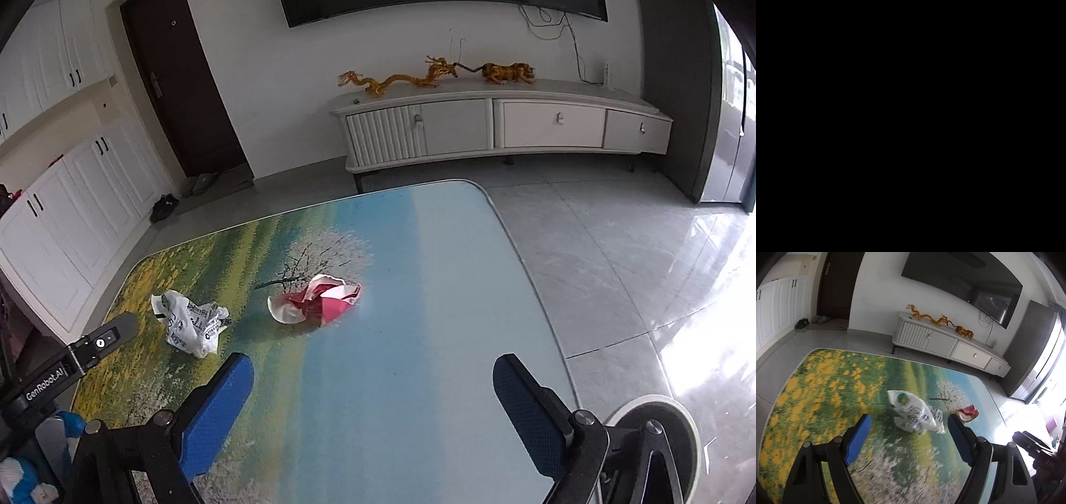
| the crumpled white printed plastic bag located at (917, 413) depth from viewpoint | 16.4cm |
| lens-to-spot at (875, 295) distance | 104.3cm |
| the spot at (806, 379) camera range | 18.2cm |
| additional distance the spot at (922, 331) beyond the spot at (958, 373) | 71.5cm |
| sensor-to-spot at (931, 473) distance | 13.6cm |
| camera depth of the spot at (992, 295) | 97.3cm |
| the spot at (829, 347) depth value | 104.1cm |
